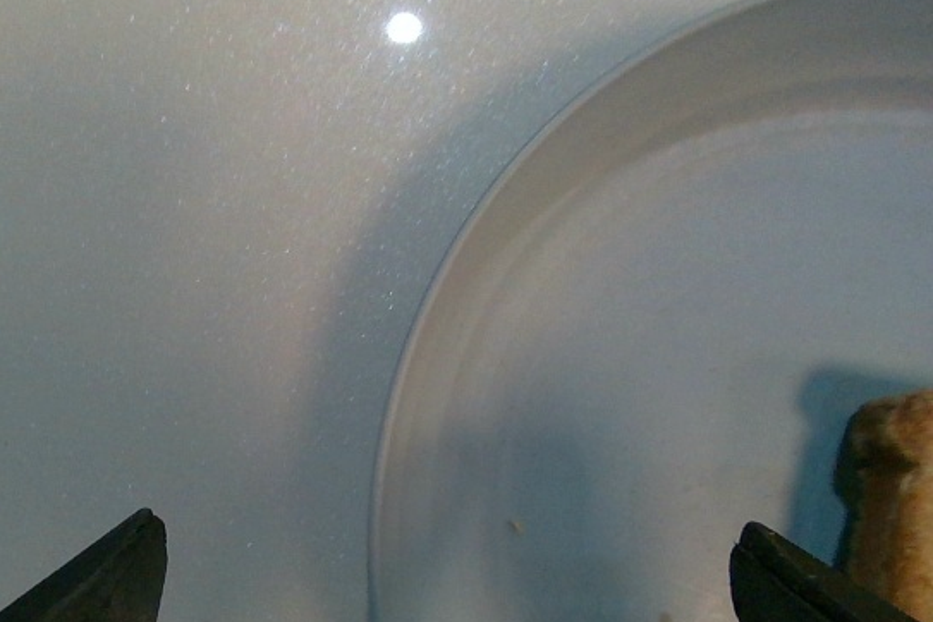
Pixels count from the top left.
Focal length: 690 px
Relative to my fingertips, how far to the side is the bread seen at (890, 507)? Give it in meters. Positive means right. +0.077
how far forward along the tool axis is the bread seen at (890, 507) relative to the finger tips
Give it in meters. 0.013
